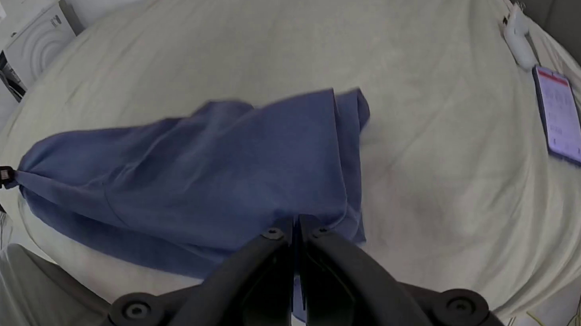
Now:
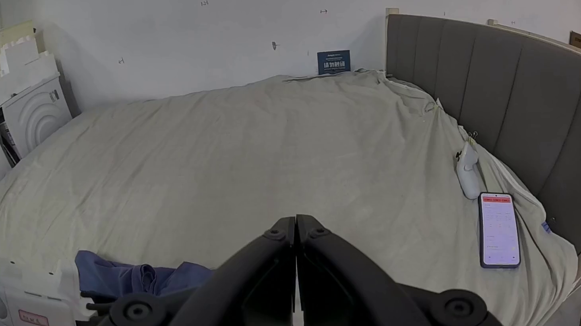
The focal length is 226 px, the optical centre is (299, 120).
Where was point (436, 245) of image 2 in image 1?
[491, 107]
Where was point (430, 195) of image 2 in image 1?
[476, 51]
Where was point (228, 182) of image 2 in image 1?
[223, 32]
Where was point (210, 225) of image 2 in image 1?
[195, 75]
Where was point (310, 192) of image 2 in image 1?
[322, 32]
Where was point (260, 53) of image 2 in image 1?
out of view
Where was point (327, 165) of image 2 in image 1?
[345, 9]
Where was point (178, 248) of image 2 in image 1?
[154, 107]
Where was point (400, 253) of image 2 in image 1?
[446, 107]
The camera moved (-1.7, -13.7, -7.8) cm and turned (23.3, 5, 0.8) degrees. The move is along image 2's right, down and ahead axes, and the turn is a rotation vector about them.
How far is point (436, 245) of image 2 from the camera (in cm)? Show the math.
In image 1: (491, 107)
Lens distortion: too large to triangulate
Estimated depth ≈ 28.6 cm
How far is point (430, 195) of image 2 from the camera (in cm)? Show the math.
In image 1: (476, 51)
Lens distortion: too large to triangulate
Estimated depth ≈ 37.5 cm
